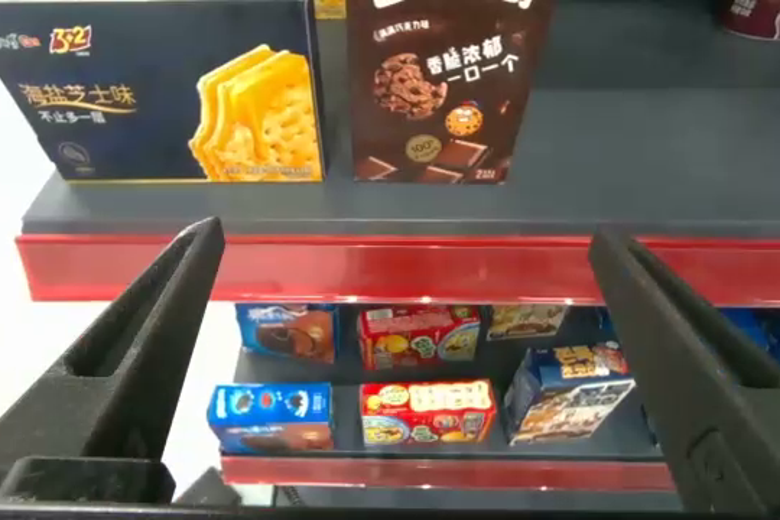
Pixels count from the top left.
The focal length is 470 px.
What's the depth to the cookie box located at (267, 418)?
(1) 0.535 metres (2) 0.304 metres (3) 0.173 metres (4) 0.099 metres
(1) 0.535 metres

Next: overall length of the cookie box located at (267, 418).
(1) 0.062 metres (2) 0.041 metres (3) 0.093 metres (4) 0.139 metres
(4) 0.139 metres

